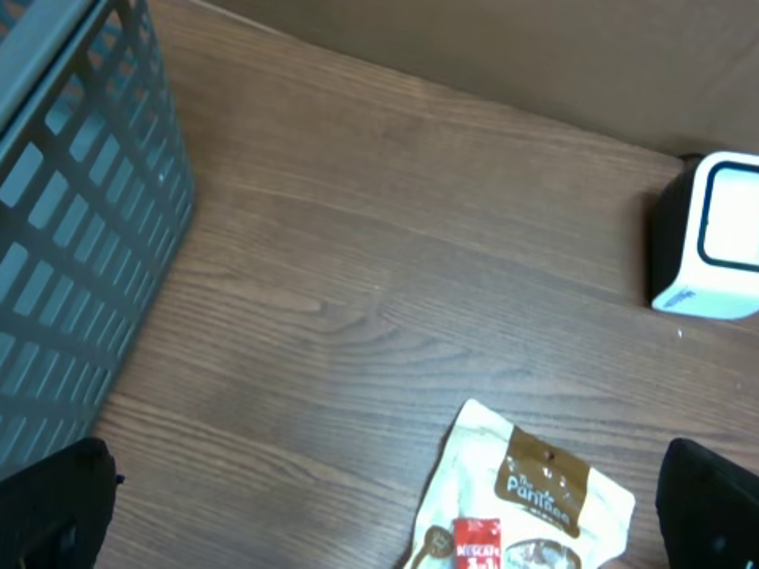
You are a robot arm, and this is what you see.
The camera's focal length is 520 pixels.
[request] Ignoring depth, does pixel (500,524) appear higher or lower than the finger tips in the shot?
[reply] lower
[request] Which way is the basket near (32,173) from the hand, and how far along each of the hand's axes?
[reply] 14.3 cm left, 2.1 cm up, 13.9 cm forward
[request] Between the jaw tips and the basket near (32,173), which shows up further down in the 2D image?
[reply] the jaw tips
